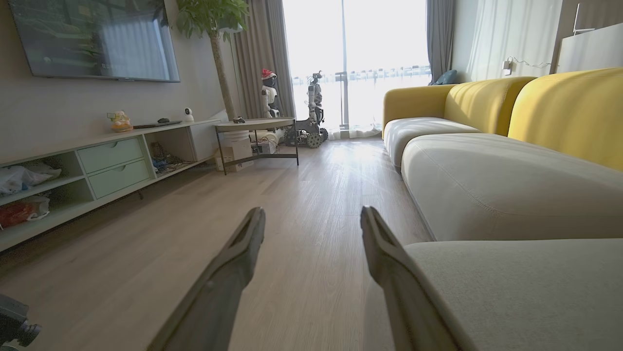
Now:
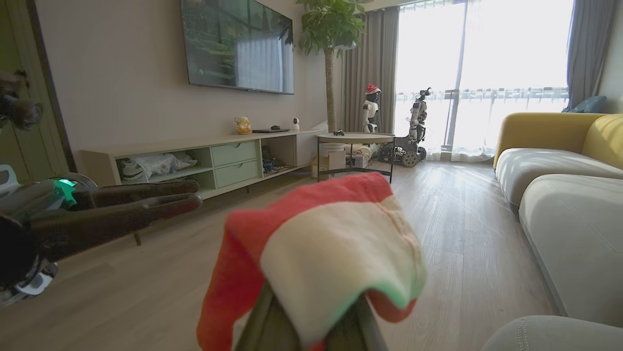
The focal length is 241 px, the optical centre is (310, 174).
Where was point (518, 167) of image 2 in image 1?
[396, 135]
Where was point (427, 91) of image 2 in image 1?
[319, 74]
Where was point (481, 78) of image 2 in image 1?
[363, 61]
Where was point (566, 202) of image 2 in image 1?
[428, 155]
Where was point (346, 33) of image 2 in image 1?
[229, 15]
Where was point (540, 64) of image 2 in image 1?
[406, 47]
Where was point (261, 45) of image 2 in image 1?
[130, 28]
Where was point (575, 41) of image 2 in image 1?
[429, 26]
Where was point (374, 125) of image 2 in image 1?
[275, 110]
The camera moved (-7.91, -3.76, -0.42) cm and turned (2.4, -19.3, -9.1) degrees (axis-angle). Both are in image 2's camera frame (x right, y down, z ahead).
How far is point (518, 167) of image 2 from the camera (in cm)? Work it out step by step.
In image 1: (396, 135)
Lens distortion: small
Corrected for the turn = (396, 135) rotated by (-2.4, 19.3, 9.1) degrees = (509, 163)
Parallax in x = 509 − 518 = -9 px, too small to triangulate
Depth by eye ≈ 156.2 cm
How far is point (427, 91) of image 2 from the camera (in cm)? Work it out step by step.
In image 1: (319, 74)
Lens distortion: small
Corrected for the turn = (319, 74) rotated by (-2.4, 19.3, 9.1) degrees = (420, 87)
Parallax in x = 420 − 427 = -7 px, too small to triangulate
Depth by eye ≈ 299.8 cm
